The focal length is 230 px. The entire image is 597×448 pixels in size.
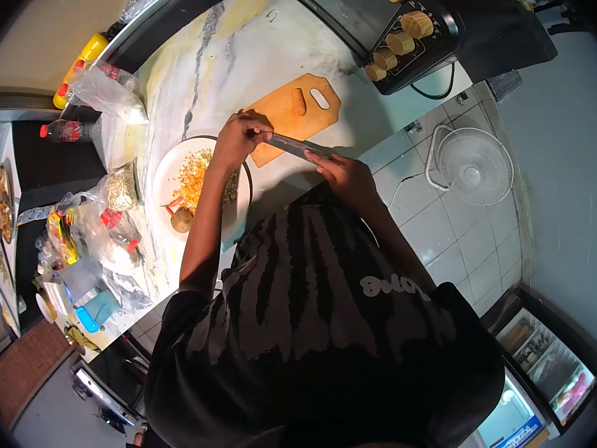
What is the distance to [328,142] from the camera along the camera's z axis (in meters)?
0.487

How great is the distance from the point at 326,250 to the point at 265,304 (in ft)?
0.387

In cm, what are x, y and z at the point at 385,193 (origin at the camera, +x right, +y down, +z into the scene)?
(57.1, -20.0, 142.9)

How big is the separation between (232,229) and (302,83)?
37.1cm

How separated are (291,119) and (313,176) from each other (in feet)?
0.448

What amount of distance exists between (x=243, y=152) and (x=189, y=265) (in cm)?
23.5

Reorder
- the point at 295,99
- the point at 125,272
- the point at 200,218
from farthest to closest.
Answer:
the point at 125,272 > the point at 295,99 > the point at 200,218

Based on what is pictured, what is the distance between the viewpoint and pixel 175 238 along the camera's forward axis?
1.766ft

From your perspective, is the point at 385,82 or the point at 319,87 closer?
the point at 385,82

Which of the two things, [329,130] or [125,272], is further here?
[125,272]

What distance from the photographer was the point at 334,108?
46.0cm

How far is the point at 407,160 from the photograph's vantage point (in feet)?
4.445

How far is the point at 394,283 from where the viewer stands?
0.231 meters

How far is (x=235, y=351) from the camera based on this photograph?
6.73 inches

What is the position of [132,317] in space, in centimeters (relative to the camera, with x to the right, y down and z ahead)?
(-59.3, 32.9, 61.0)

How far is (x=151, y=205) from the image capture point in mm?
514

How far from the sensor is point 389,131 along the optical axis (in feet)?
1.592

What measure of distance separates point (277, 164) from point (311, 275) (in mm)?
306

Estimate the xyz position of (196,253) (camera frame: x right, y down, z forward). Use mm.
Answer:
(-186, 53, 386)

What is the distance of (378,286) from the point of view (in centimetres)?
22.8

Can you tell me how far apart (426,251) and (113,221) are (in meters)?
1.849

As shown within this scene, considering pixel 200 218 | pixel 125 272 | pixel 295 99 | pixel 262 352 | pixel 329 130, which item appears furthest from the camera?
pixel 125 272

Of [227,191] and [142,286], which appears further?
[142,286]
